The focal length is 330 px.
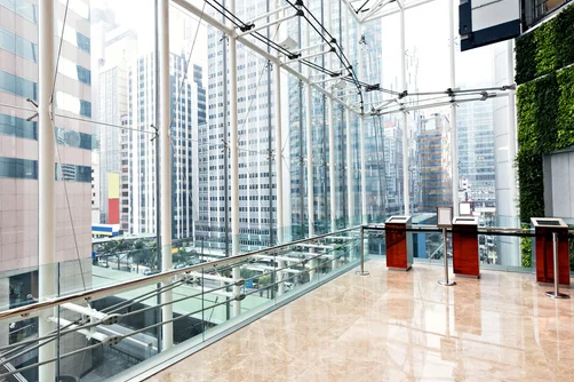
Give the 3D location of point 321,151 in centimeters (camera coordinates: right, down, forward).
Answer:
(102, -117, 994)

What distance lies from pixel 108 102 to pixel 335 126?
299 inches

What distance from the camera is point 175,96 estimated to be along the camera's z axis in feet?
17.9

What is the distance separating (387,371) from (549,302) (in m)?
3.34

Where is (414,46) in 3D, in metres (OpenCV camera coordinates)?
(4.40, -5.02, 11.75)

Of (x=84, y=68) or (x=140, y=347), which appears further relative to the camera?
(x=84, y=68)

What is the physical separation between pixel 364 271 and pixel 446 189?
6058 millimetres

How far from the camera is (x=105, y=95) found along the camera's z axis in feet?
14.6

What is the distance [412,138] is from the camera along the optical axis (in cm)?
1193

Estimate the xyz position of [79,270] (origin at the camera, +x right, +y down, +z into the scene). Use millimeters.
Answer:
(-1756, 672, 2733)

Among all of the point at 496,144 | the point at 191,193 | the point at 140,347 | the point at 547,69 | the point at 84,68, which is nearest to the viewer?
the point at 140,347

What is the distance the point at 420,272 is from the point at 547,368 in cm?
376

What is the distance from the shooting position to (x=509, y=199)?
10.4 meters

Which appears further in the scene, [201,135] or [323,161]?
[323,161]

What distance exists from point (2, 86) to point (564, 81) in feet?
36.9

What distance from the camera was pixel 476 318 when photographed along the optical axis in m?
4.11

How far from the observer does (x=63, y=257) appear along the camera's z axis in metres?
3.74

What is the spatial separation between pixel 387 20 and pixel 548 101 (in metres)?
6.06

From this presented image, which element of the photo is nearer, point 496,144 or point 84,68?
point 84,68

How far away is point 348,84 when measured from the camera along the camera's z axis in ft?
35.3

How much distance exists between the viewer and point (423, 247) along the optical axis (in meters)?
7.45

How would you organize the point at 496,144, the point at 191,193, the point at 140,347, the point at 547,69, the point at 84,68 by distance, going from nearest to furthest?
the point at 140,347 → the point at 84,68 → the point at 191,193 → the point at 547,69 → the point at 496,144

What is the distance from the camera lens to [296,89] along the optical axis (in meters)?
8.90
